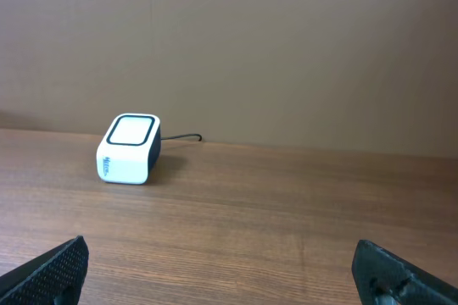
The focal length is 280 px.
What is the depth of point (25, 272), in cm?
6.8
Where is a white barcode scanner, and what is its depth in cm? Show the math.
Location: (130, 146)
Edge pixels: (98, 146), (159, 150)
Size in the image = sqrt((159 - 98)^2 + (150 - 146)^2) = 61 px
Real size: about 10.1 cm
Depth = focal length * real size / size in the image = 280 * 10.1 / 61 = 46.4 cm
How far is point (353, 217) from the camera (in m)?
0.399
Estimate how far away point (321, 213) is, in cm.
40.8
